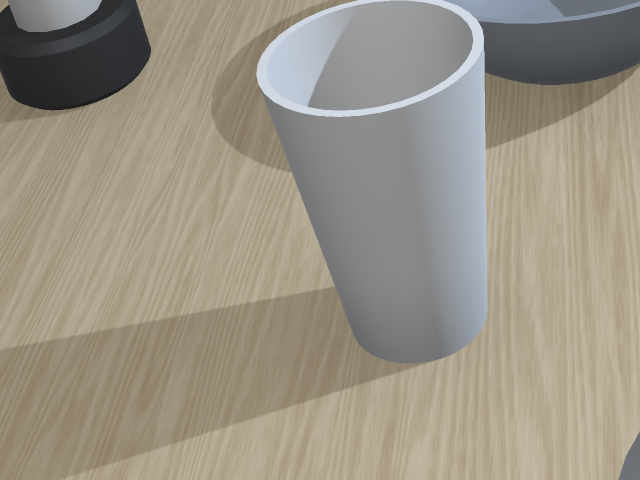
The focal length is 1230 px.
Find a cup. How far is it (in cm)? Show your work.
Pixel: (390, 165)
Opposite edges: (296, 183), (485, 180)
Span in pixels = √((485 - 296)² + (183 - 180)²) = 189 px
Real span ≈ 5.6 cm
Distance = focal length · real span / span in pixels = 1230 · 5.6 / 189 = 36.4 cm
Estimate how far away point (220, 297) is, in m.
0.439
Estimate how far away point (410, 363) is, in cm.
39.4
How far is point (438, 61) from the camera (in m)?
0.374
